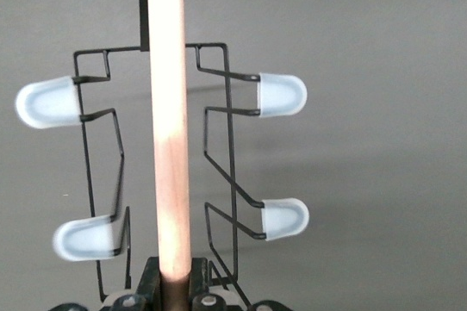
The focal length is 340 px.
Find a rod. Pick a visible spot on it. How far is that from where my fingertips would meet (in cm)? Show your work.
Where the fingertips would meet: at (178, 291), depth ≈ 16.4 cm
Rod: at (166, 9), depth ≈ 12.7 cm
Forward = object depth − fingertip depth = 12.7 − 16.4 = -3.7 cm
Right of the fingertips ≈ -0.2 cm
Down from the fingertips ≈ -12.2 cm
Distance = √(forward² + right² + down²) = √((-3.7)² + (-0.2)² + (-12.2)²) = 12.8 cm
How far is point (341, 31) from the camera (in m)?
0.446
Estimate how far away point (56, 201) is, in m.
0.506
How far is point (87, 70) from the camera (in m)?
0.464
